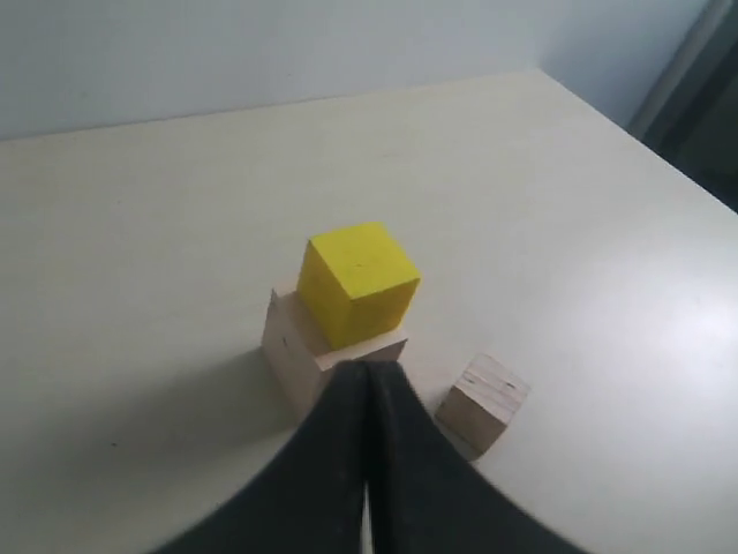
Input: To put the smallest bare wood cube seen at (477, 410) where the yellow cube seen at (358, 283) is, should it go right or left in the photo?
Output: Left
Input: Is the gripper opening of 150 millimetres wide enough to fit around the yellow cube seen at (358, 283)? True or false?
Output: True
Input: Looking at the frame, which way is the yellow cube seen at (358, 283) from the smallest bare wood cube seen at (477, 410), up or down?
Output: Up
